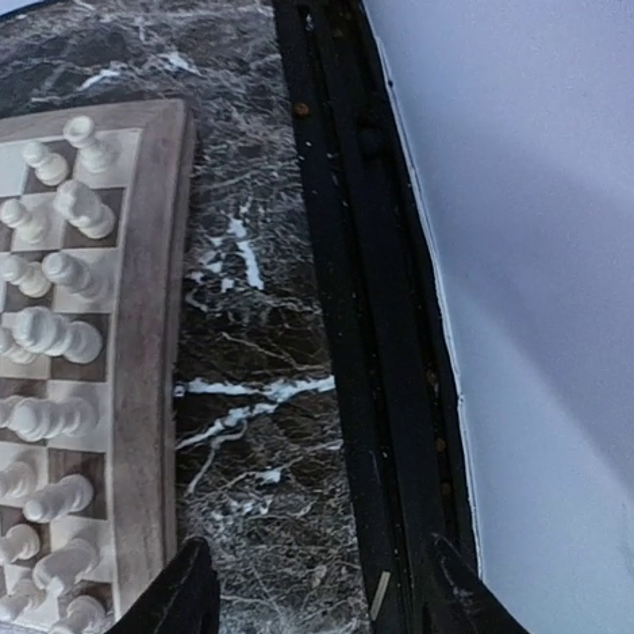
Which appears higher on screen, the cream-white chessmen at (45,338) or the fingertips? The cream-white chessmen at (45,338) is higher in the photo.
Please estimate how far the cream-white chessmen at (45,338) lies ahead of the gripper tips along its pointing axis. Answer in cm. 6.8cm.
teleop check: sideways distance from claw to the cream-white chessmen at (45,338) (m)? About 0.097m to the left.
